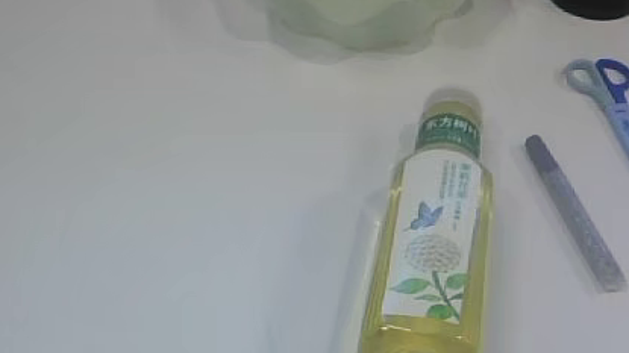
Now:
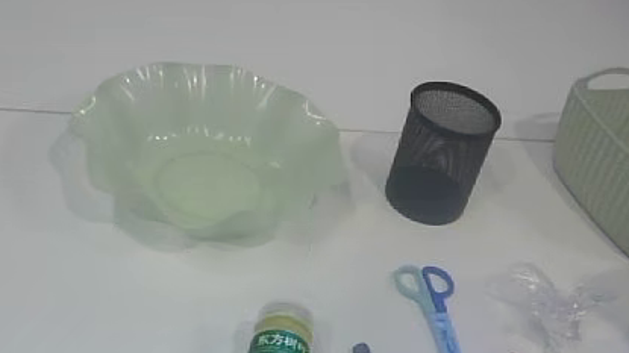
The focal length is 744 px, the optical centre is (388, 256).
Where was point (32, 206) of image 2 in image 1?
[192, 30]
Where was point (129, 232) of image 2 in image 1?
[285, 47]
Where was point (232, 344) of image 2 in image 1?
[398, 144]
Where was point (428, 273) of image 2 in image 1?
[603, 66]
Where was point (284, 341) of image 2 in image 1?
[453, 123]
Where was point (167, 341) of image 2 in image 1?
[333, 143]
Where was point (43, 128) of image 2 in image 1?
out of view
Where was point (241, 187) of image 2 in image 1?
out of view
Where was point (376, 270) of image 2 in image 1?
[543, 68]
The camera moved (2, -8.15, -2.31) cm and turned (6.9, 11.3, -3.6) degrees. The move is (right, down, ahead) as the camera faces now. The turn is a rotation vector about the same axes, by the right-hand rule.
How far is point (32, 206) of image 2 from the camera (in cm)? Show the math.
In image 1: (192, 30)
Lens distortion: small
Corrected for the turn = (192, 30) rotated by (-6.9, -11.3, 3.6) degrees = (46, 95)
Shift in y = 95 - 206 = -111 px
Pixels from centre = 95 - 256 = -161 px
Depth = (focal length * move down - pixels from centre * move ahead) / shift = (744 * (-8.15) - (-161) * (-2.31)) / (-111) = (-6063.6 - 371.91) / (-111) = -6435.51 / (-111) = 58.0 cm
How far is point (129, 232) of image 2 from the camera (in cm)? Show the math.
In image 1: (285, 47)
Lens distortion: small
Corrected for the turn = (285, 47) rotated by (-6.9, -11.3, 3.6) degrees = (145, 123)
Shift in y = 123 - 232 = -109 px
Pixels from centre = 123 - 256 = -133 px
Depth = (focal length * move down - pixels from centre * move ahead) / shift = (744 * (-8.15) - (-133) * (-2.31)) / (-109) = (-6063.6 - 307.23) / (-109) = -6370.83 / (-109) = 58.4 cm
